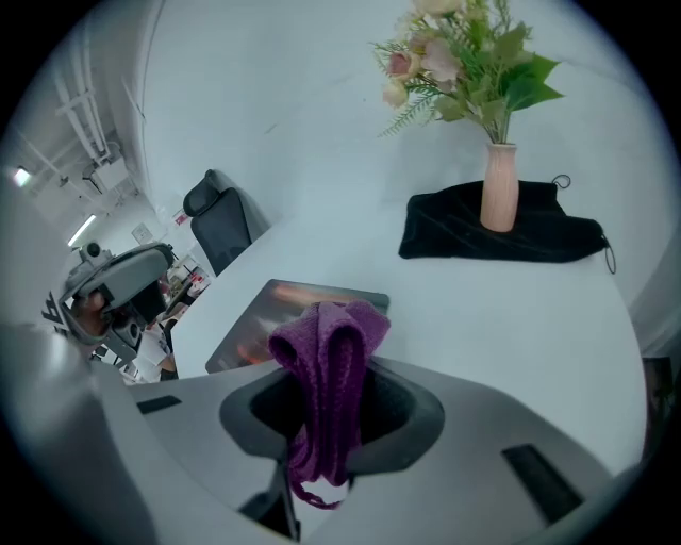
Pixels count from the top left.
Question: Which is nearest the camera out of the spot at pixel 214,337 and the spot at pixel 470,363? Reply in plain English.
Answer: The spot at pixel 470,363 is in front.

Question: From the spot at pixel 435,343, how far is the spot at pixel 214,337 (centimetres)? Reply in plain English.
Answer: Best guess: 36.4 cm.

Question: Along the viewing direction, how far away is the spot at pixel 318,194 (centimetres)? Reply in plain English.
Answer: That's 49.5 cm.

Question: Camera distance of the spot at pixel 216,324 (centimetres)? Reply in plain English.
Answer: Roughly 28.3 cm from the viewpoint.

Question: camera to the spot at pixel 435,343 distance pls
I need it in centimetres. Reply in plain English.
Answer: I'd estimate 13.7 cm.

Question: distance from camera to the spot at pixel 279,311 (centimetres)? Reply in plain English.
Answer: Its depth is about 23.9 cm.

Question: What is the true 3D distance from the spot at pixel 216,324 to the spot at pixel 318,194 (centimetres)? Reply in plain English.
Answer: About 46.5 cm, straight-line.

